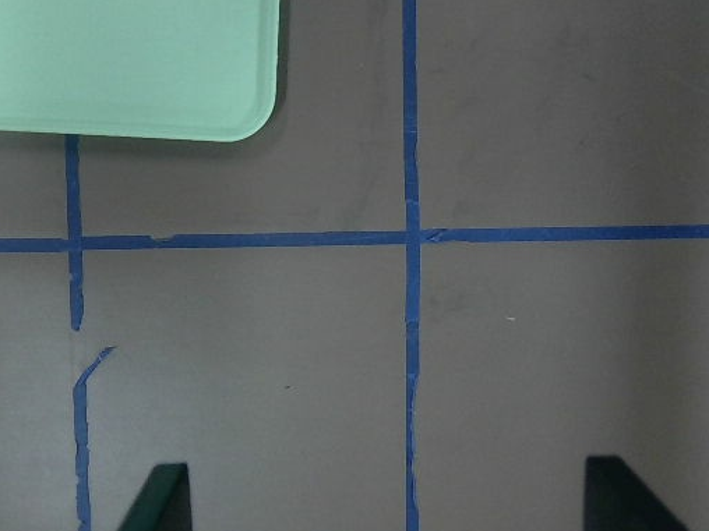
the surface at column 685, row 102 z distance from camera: 47.2 cm
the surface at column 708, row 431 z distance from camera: 49.7 cm
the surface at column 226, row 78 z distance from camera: 45.1 cm
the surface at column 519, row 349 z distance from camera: 48.4 cm
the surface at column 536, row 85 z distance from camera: 46.5 cm
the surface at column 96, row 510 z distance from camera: 47.7 cm
